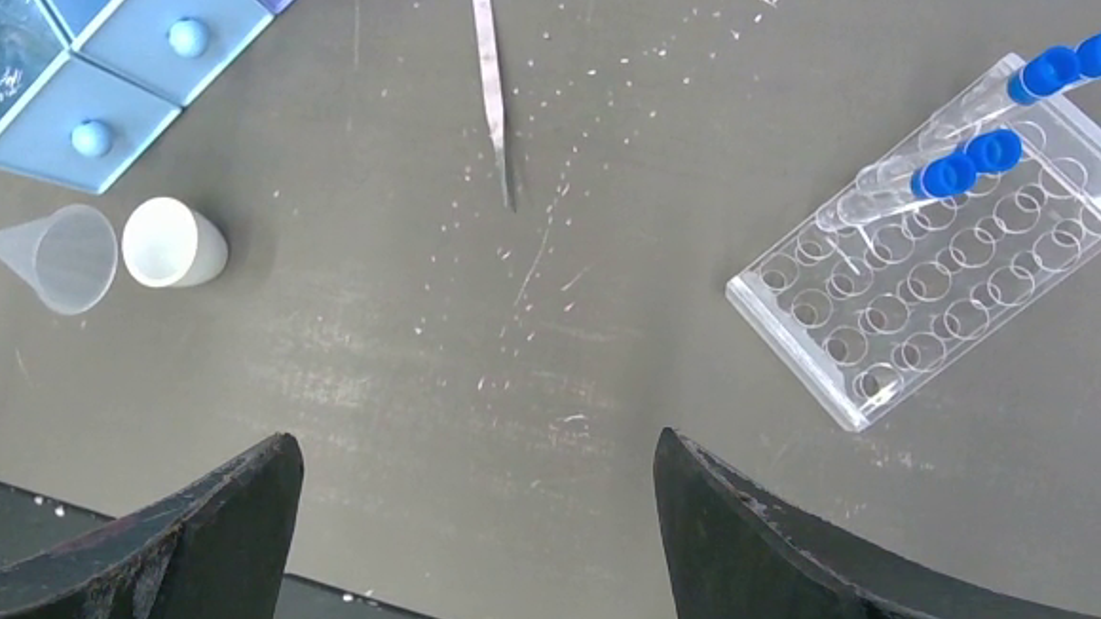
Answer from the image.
Operator: If this photo were printed on thin paper, held up to a light and viewed from the back, on which side would the small white cup near (173,245) be: left or right?
Robot: Right.
Operator: Pushing it away from the image centre, which direction does the funnel near (63,255) go: left or right?
Robot: Left.
Operator: To push the funnel near (63,255) off the nearer of the photo's left and right edges, which side of it do I poke, right or left?
Robot: Right.
